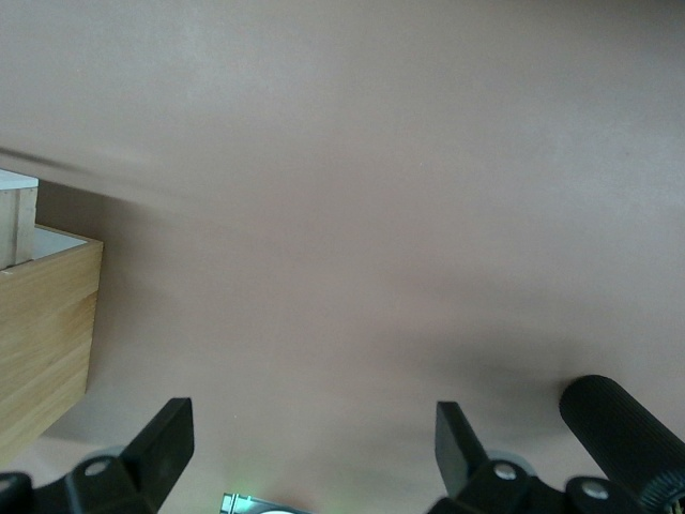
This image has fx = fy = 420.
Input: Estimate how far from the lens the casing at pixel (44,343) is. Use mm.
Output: 508 mm or so.
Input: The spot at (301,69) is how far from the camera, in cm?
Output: Depth: 50.9 cm.
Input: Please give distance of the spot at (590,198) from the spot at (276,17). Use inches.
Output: Around 17.9 in, point to point.
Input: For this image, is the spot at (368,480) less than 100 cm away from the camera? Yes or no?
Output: Yes
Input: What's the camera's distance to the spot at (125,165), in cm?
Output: Close to 54.9 cm.
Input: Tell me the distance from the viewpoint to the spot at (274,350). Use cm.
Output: I'd say 60.9 cm.
